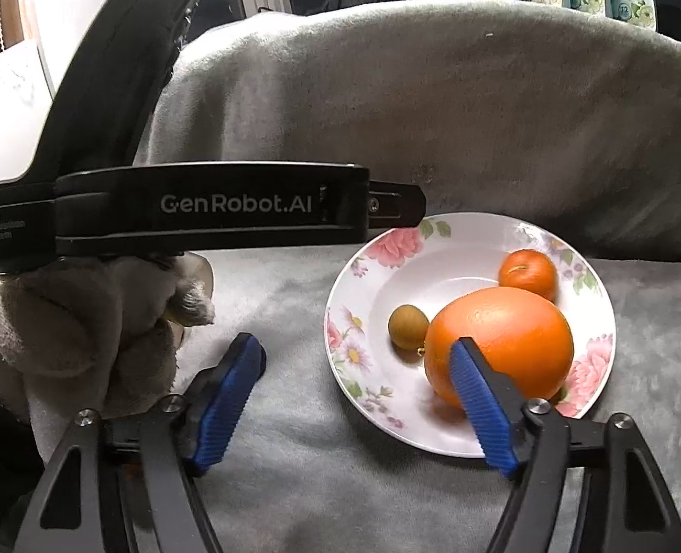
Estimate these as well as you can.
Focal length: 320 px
Is it the case that pixel [233, 446] lies farther from the camera than pixel [206, 400]? True or false? -> true
Is the gap between the camera and pixel [611, 240] smaller than 500 mm? True or false? -> true
i need the depth for pixel [343, 175]
Roughly is fine. -> 71 mm
